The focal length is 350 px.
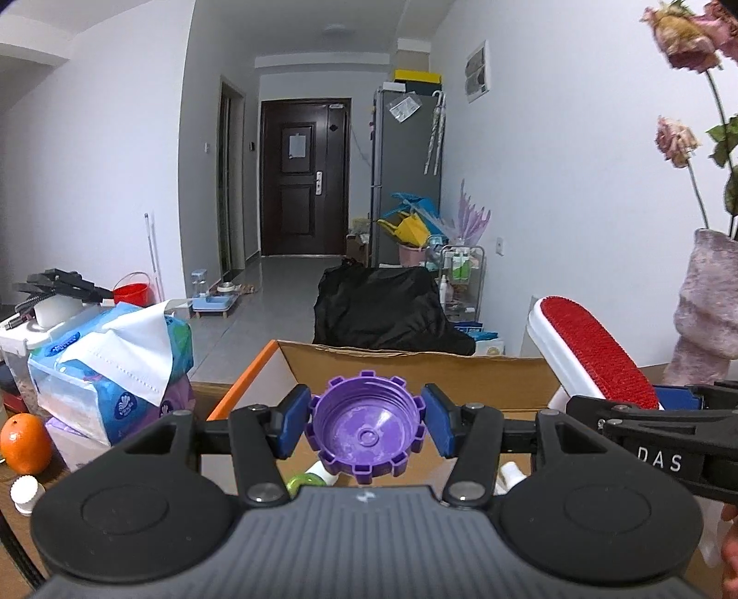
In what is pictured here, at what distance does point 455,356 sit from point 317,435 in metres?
0.231

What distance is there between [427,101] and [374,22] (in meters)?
1.286

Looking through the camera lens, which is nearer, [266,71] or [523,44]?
[523,44]

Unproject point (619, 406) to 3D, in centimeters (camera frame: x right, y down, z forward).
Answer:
(12.0, 4.7, 12.6)

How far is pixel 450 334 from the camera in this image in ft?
4.034

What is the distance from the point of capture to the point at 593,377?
16.6cm

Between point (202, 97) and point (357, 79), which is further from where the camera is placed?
point (357, 79)

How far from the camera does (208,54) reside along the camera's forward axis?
2122 mm

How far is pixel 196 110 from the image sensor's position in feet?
7.184

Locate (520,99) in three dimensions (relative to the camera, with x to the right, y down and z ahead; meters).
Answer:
(0.705, -0.953, 1.258)

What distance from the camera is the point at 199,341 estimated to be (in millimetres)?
2112

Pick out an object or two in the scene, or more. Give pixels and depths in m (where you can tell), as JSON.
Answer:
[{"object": "black bag", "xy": [388, 309], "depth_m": 1.374}, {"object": "purple notched bottle cap", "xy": [366, 426], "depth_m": 0.149}, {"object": "small white bottle", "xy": [26, 493]}, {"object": "open cardboard box", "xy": [415, 364], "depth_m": 0.345}]

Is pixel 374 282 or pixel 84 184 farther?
pixel 84 184

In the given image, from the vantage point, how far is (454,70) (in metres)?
2.110

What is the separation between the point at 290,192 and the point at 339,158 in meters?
0.776

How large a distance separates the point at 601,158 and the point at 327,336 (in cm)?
111.7

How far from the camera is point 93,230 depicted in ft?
6.876

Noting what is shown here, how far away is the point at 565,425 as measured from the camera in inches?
3.33
